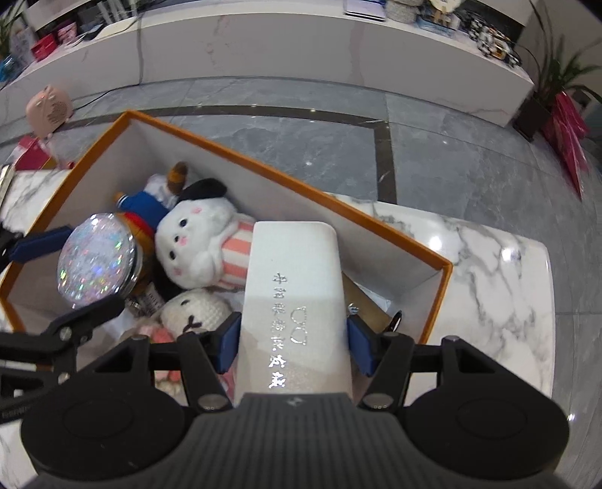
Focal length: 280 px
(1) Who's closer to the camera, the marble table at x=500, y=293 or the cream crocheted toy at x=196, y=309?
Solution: the cream crocheted toy
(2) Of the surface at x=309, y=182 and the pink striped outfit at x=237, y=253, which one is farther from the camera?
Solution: the surface at x=309, y=182
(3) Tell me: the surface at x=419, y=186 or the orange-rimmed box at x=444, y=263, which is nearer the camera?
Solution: the orange-rimmed box at x=444, y=263
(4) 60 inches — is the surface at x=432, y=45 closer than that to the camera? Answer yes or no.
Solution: yes
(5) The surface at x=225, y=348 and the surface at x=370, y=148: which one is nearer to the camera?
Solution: the surface at x=225, y=348
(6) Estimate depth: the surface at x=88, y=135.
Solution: 34.5 inches
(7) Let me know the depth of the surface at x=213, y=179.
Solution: 8.7 inches
